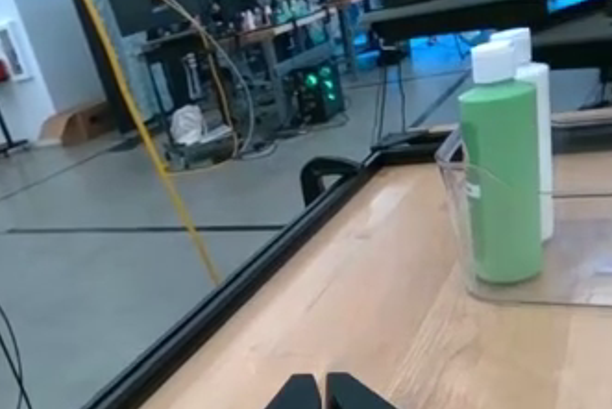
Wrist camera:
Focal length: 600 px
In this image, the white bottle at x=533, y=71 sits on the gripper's right.
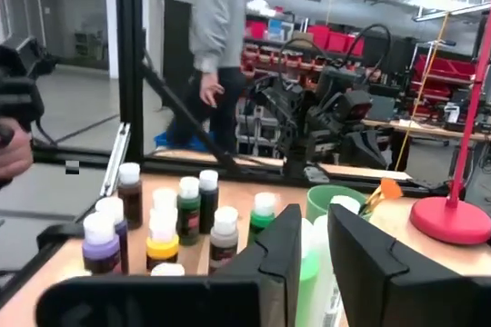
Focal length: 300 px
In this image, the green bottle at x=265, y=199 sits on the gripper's left.
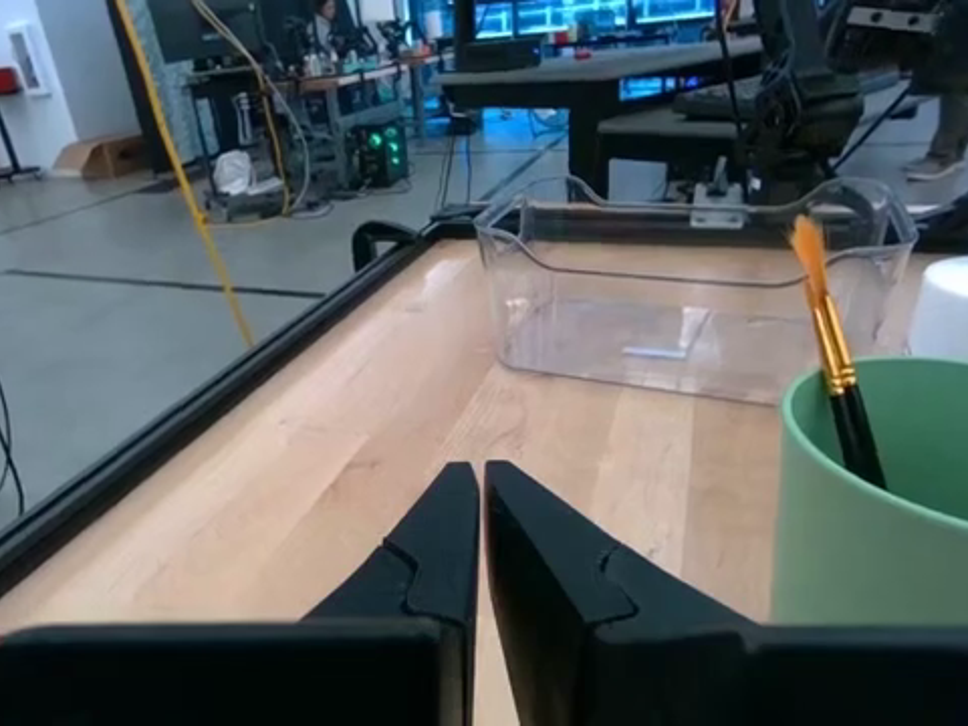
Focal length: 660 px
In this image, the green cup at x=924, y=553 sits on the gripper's right.
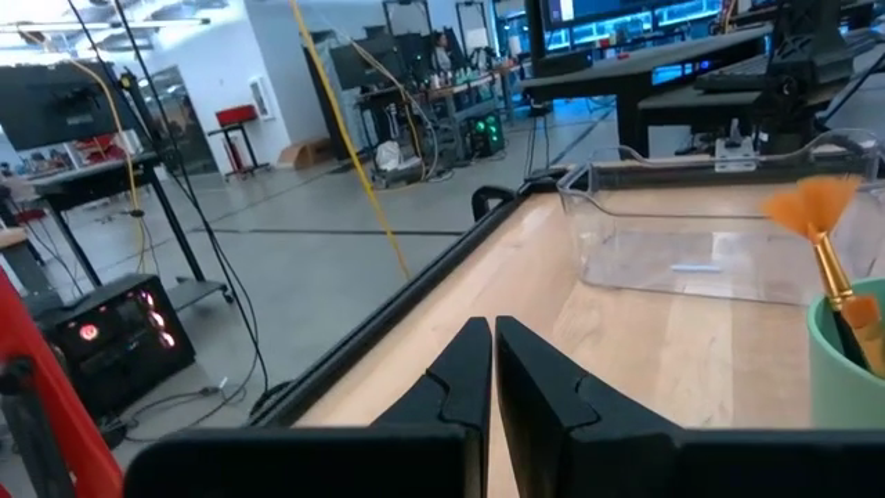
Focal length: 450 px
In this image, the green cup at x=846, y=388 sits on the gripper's right.
